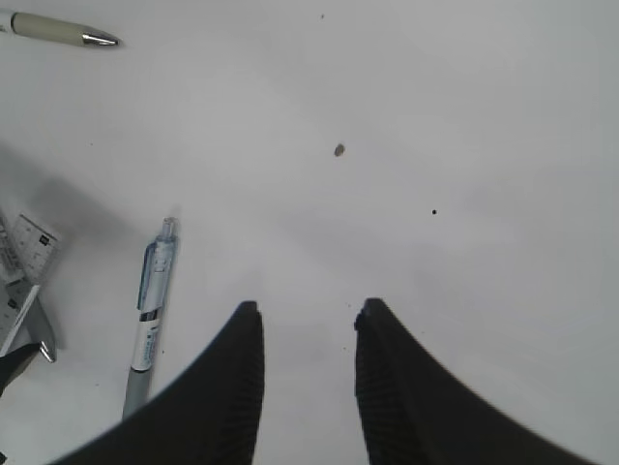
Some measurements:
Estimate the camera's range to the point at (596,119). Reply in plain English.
Looking through the camera, the point at (596,119) is about 9.9 inches away.
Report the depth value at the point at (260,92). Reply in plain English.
The camera is separated from the point at (260,92) by 10.3 inches.
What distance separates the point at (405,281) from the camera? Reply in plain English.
Relative to the camera, the point at (405,281) sits at a depth of 10.9 inches.
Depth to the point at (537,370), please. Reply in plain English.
The range from the camera to the point at (537,370) is 11.0 inches.
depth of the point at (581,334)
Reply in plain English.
The point at (581,334) lies at roughly 10.8 inches from the camera.
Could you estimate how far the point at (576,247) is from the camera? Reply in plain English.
The distance between the lens and the point at (576,247) is 10.4 inches.
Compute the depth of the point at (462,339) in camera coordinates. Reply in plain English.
By my estimate, the point at (462,339) is 11.0 inches from the camera.
